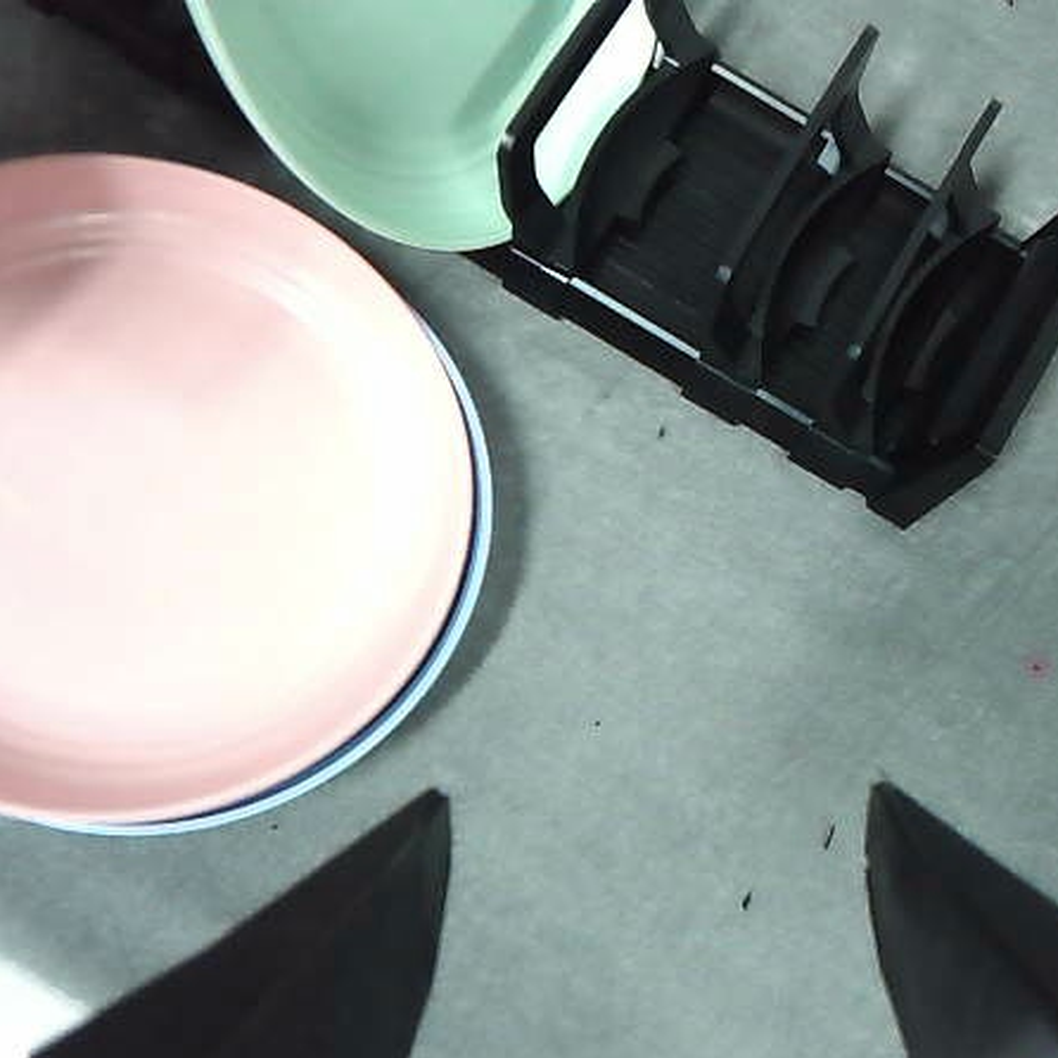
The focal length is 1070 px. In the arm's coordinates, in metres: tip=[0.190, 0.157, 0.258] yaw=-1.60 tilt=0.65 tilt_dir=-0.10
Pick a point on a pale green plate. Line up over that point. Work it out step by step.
Pale green plate: pixel (390, 110)
Going straight down, the gripper lands at: (610, 855)
Offset right in the picture ≈ -0.077 m
Offset up in the picture ≈ 0.226 m
Picture right, in the arm's axes = (cos(yaw), sin(yaw)) = (cos(-1.60), sin(-1.60)) = (-0.029, -1.000)
Picture up, in the arm's axes = (-sin(yaw), cos(yaw)) = (1.000, -0.029)
Move = offset right × picture right + offset up × picture up = -0.077 × (-0.029, -1.000) + 0.226 × (1.000, -0.029) = (0.228, 0.070) m
New position = tip + move = (0.190, 0.157) + (0.228, 0.070) = (0.418, 0.227) m
Length of the move = √(0.228² + 0.070²) = 0.239 m
Already lined up (within 0.02 m)? 0.239 ≥ 0.02, so no
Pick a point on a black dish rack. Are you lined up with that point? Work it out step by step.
Black dish rack: pixel (831, 288)
Going straight down, the gripper lands at: (610, 855)
Offset right in the picture ≈ 0.075 m
Offset up in the picture ≈ 0.200 m
Picture right, in the arm's axes = (cos(yaw), sin(yaw)) = (cos(-1.60), sin(-1.60)) = (-0.029, -1.000)
Picture up, in the arm's axes = (-sin(yaw), cos(yaw)) = (1.000, -0.029)
Move = offset right × picture right + offset up × picture up = 0.075 × (-0.029, -1.000) + 0.200 × (1.000, -0.029) = (0.198, -0.081) m
New position = tip + move = (0.190, 0.157) + (0.198, -0.081) = (0.388, 0.076) m
Length of the move = √(0.198² + (-0.081)²) = 0.214 m
Lined up (within 0.02 m)? 0.214 ≥ 0.02, so no
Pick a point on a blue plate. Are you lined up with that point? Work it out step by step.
Blue plate: pixel (461, 608)
Going straight down, the gripper lands at: (610, 855)
Offset right in the picture ≈ -0.050 m
Offset up in the picture ≈ 0.075 m
Picture right, in the arm's axes = (cos(yaw), sin(yaw)) = (cos(-1.60), sin(-1.60)) = (-0.029, -1.000)
Picture up, in the arm's axes = (-sin(yaw), cos(yaw)) = (1.000, -0.029)
Move = offset right × picture right + offset up × picture up = -0.050 × (-0.029, -1.000) + 0.075 × (1.000, -0.029) = (0.076, 0.048) m
New position = tip + move = (0.190, 0.157) + (0.076, 0.048) = (0.266, 0.205) m
Length of the move = √(0.076² + 0.048²) = 0.090 m
Lined up (within 0.02 m)? 0.090 ≥ 0.02, so no
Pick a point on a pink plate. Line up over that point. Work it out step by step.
Pink plate: pixel (150, 485)
Going straight down, the gripper lands at: (610, 855)
Offset right in the picture ≈ -0.153 m
Offset up in the picture ≈ 0.116 m
Picture right, in the arm's axes = (cos(yaw), sin(yaw)) = (cos(-1.60), sin(-1.60)) = (-0.029, -1.000)
Picture up, in the arm's axes = (-sin(yaw), cos(yaw)) = (1.000, -0.029)
Move = offset right × picture right + offset up × picture up = -0.153 × (-0.029, -1.000) + 0.116 × (1.000, -0.029) = (0.120, 0.150) m
New position = tip + move = (0.190, 0.157) + (0.120, 0.150) = (0.310, 0.307) m
Length of the move = √(0.120² + 0.150²) = 0.192 m
Already lined up (within 0.02 m)? 0.192 ≥ 0.02, so no
